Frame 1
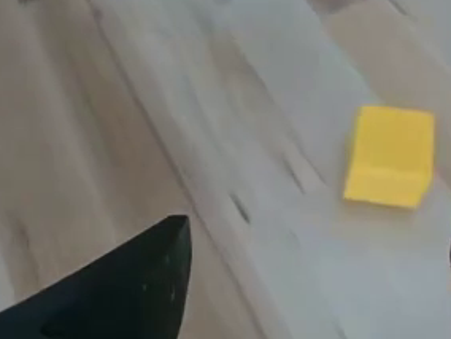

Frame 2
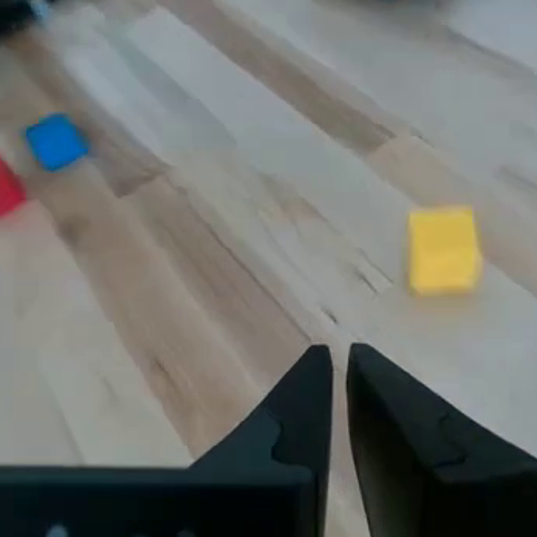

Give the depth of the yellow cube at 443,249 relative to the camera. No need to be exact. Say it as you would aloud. nine inches
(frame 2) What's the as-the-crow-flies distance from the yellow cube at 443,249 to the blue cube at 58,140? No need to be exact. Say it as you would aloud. eleven inches
